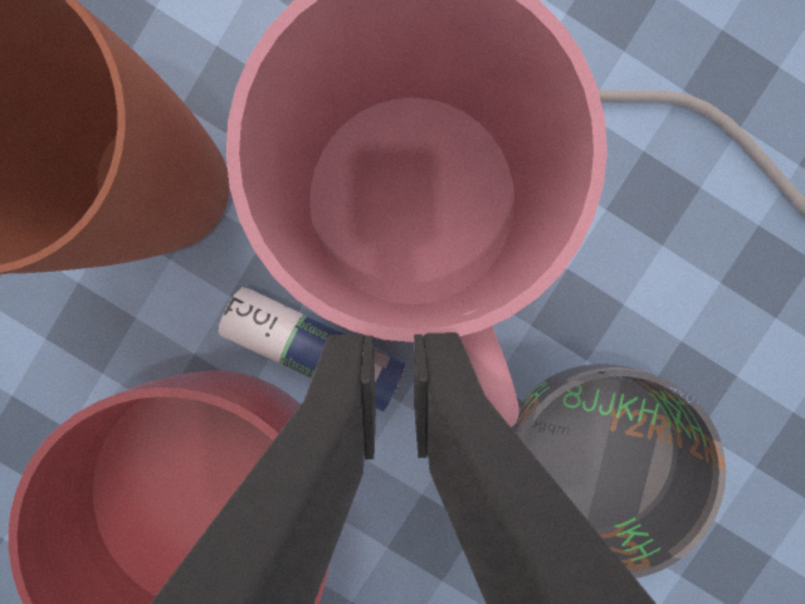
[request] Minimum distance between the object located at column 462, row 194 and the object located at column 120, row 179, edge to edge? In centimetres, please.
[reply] 2.2
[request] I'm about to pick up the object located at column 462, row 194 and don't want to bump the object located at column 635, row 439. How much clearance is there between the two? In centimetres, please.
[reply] 1.6
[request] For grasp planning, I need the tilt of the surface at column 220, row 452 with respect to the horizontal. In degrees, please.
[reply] 0
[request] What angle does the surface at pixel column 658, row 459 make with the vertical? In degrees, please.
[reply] 90
